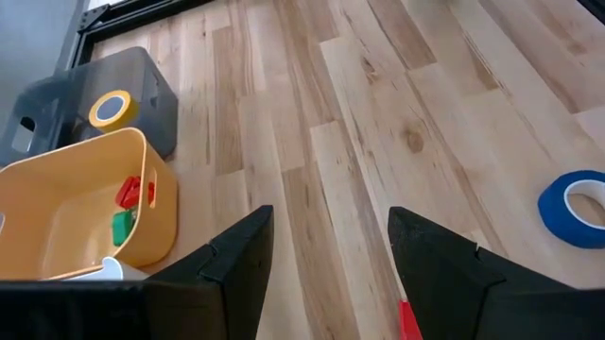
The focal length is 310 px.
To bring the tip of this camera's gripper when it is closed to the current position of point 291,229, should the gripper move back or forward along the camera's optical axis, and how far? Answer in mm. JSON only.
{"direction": "forward", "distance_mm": 216}

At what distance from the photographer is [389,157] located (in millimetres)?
340

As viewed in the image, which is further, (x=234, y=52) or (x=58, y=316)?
(x=234, y=52)

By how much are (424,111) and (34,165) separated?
0.462m

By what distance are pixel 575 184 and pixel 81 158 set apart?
510 mm

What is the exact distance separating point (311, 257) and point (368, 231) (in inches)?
2.45

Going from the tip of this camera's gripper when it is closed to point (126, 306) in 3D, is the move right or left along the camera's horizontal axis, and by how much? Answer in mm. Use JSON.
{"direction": "left", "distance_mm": 31}

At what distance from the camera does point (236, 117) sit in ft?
1.376

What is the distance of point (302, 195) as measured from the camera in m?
0.341

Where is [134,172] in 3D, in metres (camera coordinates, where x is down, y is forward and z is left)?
(0.000, 0.389, 0.217)

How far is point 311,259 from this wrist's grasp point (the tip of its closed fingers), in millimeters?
208

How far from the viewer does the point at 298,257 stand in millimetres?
310

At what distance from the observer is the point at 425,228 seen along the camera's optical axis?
0.085 m

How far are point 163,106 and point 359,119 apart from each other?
10.26 inches

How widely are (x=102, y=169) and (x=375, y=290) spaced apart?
13.77 inches

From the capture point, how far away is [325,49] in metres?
0.442

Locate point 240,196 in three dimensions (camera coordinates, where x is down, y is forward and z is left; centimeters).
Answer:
(2.8, 35.9, 7.5)

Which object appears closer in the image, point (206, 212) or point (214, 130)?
point (206, 212)

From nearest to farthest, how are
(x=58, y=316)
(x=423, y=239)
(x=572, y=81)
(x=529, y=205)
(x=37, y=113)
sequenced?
(x=58, y=316) → (x=423, y=239) → (x=529, y=205) → (x=572, y=81) → (x=37, y=113)

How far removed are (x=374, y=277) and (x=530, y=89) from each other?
0.274m

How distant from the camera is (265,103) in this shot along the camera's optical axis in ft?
1.377

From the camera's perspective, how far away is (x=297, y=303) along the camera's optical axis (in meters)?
0.290

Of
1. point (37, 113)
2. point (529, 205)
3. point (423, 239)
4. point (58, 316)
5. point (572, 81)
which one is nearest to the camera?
point (58, 316)

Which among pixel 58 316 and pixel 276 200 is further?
pixel 276 200

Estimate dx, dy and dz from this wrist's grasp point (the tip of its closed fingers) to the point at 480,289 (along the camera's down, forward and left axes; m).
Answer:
(0.003, -0.052, -0.023)

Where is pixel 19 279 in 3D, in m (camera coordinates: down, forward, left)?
(0.119, 0.339, 0.318)

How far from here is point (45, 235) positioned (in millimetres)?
381
